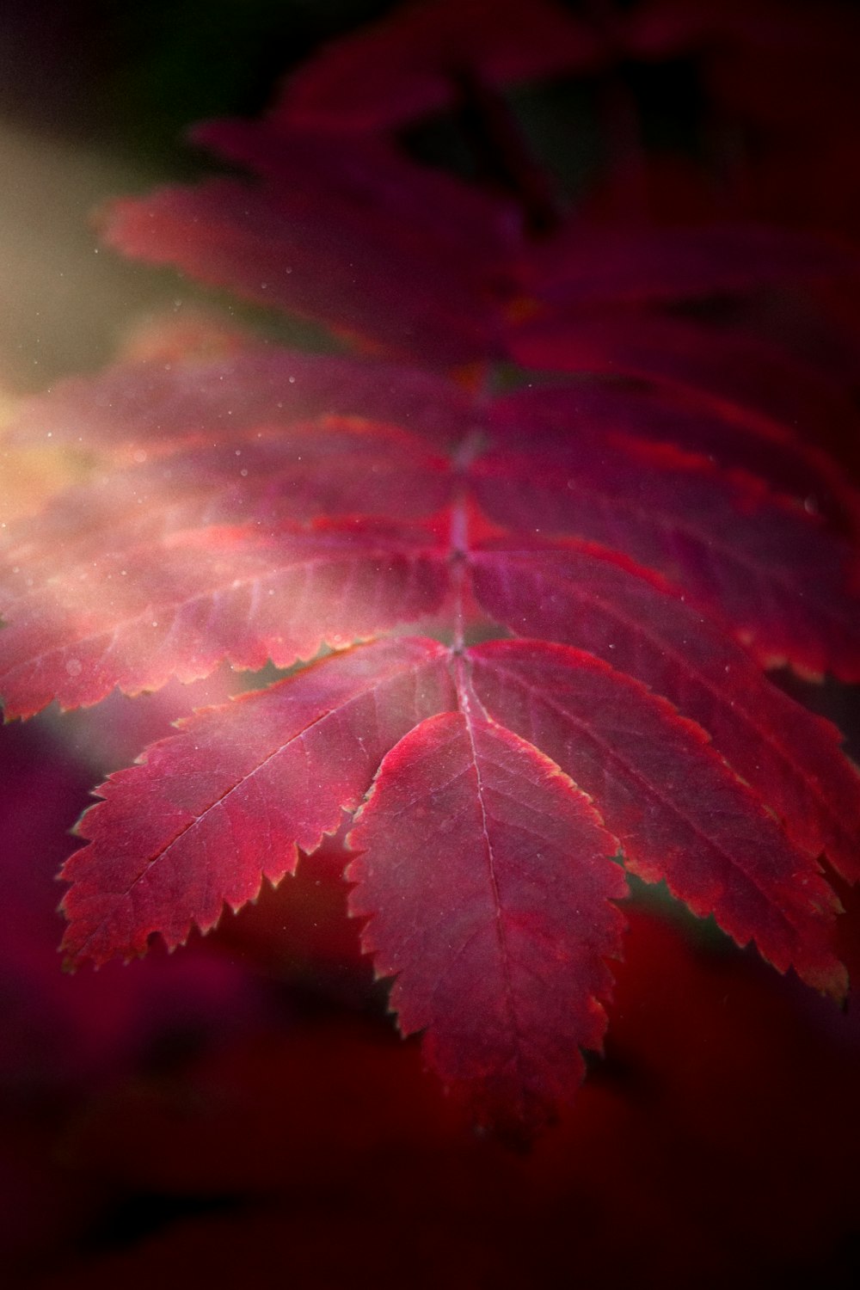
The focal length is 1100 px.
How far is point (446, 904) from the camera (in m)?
0.086
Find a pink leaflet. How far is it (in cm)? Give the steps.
Location: (490, 912)
Opposite edges: (447, 715), (537, 1129)
Size in pixels = √((537 - 447)² + (1129 - 715)²) = 424 px
True size ≈ 3.3 cm
Depth = focal length × true size / size in pixels = 1100 × 3.3 / 424 = 8.6 cm
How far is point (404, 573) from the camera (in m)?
0.113
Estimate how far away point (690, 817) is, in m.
0.092
